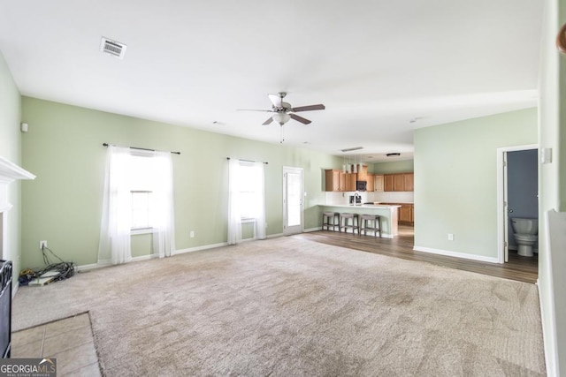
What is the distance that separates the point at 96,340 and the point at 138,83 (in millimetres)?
2975

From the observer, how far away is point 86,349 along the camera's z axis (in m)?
2.11

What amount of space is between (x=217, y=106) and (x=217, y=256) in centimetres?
289

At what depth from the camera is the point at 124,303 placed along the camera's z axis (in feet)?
9.67

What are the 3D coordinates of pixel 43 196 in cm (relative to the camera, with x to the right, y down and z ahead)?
(-373, 12, 387)

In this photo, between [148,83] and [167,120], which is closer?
[148,83]

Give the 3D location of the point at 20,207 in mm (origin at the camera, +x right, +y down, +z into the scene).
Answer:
(-3867, 287, 3666)

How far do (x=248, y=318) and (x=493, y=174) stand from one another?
4.91 m

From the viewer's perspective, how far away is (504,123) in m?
4.43

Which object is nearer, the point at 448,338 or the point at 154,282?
the point at 448,338

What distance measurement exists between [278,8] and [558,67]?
1828mm

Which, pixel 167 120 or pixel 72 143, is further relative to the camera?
pixel 167 120

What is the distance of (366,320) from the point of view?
2.55 m

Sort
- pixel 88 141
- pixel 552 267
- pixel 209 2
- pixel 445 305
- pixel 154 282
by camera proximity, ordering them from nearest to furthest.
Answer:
pixel 552 267 < pixel 209 2 < pixel 445 305 < pixel 154 282 < pixel 88 141

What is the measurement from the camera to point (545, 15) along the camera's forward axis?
1.96 m

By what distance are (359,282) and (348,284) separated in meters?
0.19

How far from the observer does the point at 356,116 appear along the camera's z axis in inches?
184

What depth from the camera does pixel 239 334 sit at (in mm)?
2305

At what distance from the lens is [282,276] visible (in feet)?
12.6

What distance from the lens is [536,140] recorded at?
4.14 metres

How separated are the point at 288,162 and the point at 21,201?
5.80 m

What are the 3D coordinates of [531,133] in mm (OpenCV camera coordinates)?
(4186, -925, 4195)

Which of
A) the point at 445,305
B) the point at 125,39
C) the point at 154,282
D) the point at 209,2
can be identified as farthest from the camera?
the point at 154,282
